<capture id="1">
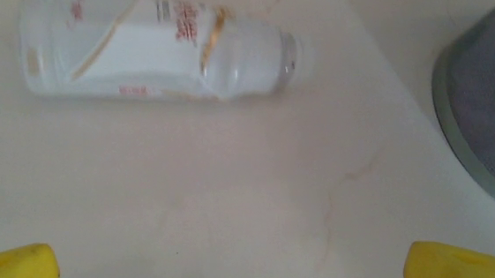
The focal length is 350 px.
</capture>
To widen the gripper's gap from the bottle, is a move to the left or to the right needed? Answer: right
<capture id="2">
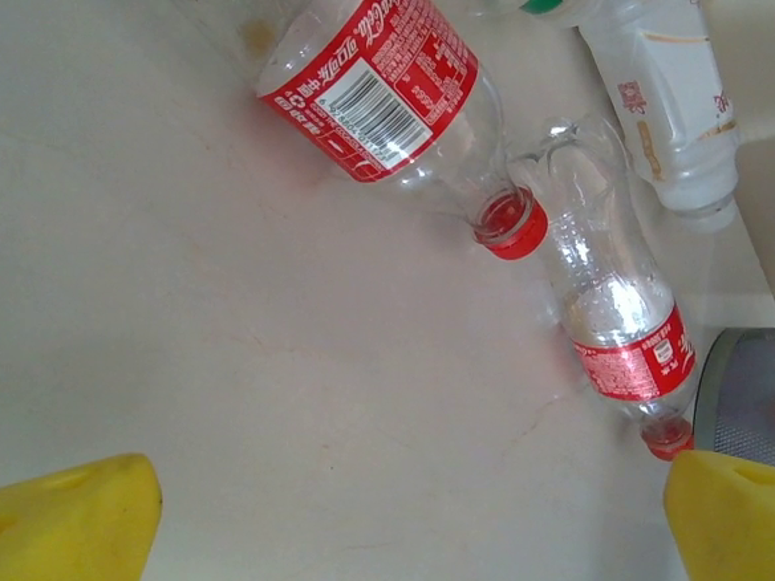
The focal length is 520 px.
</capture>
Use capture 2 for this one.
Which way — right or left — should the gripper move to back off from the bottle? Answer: left
